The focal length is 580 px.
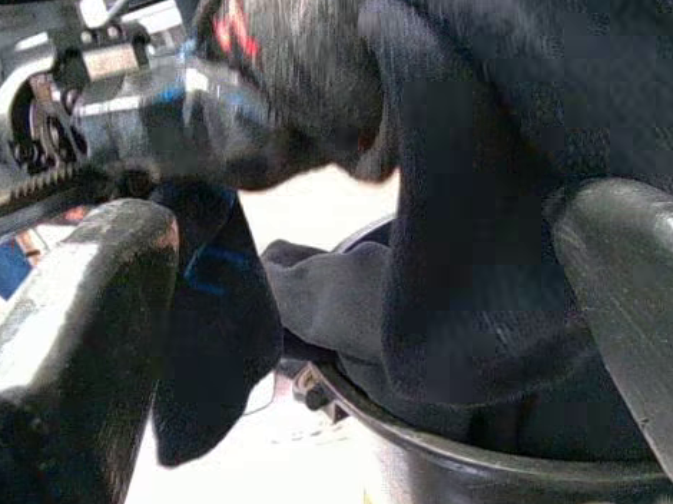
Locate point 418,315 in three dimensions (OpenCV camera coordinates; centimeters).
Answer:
(1.7, 1.3, 12.0)

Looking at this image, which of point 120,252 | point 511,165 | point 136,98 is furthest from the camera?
point 136,98

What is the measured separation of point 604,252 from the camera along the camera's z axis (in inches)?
3.34

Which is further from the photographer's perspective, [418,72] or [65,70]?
[65,70]

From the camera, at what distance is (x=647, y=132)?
0.093 metres

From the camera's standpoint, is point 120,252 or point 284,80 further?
point 284,80

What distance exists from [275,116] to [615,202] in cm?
6.6

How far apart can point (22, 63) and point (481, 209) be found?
0.453 ft

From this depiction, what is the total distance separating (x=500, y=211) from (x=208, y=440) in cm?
14.4

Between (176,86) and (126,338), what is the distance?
0.076m

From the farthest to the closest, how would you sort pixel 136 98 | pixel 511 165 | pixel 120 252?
pixel 136 98, pixel 511 165, pixel 120 252

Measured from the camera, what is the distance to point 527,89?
0.091m

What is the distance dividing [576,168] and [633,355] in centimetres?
3.2

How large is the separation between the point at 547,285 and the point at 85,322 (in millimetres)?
80

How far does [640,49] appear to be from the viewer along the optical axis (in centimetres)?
8.8

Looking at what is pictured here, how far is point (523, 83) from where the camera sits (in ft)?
0.297

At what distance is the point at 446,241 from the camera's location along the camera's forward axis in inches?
4.28

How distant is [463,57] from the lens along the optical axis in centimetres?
9.1

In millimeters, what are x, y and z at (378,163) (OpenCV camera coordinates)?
(8, -17, 115)

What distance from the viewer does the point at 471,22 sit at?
0.287ft

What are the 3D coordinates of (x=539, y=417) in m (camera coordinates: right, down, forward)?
(0.081, 0.066, 0.233)

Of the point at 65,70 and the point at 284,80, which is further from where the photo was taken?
the point at 65,70

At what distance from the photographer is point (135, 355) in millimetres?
75
